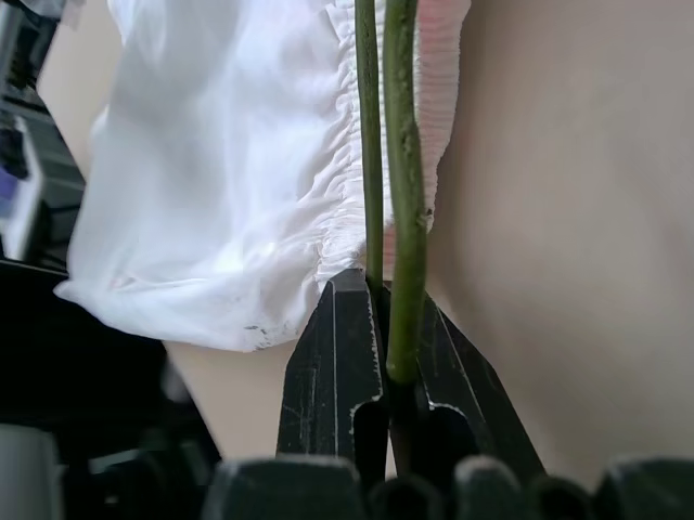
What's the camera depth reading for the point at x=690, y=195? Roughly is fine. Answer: 0.09 m
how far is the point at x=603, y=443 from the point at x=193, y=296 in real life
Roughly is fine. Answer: 0.14 m
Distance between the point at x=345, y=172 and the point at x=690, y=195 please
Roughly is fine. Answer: 0.08 m
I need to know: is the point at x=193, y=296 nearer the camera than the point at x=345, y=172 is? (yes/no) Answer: No
